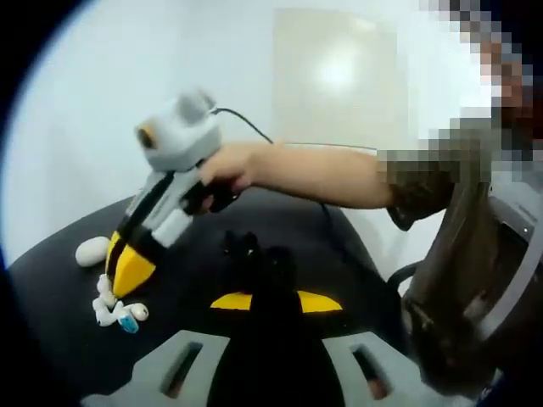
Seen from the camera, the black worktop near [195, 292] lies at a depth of 13 cm.
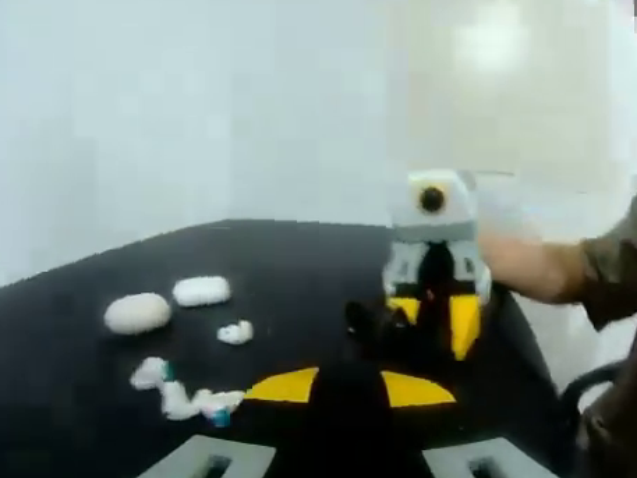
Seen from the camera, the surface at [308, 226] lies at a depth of 74 cm.
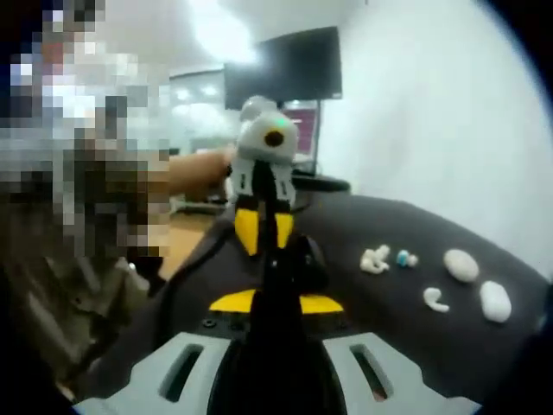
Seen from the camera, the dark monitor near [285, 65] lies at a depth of 63 cm.
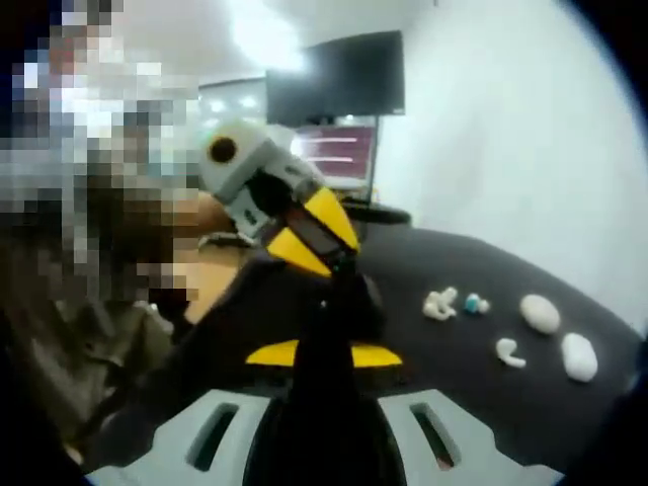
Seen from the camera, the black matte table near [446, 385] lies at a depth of 9 cm.
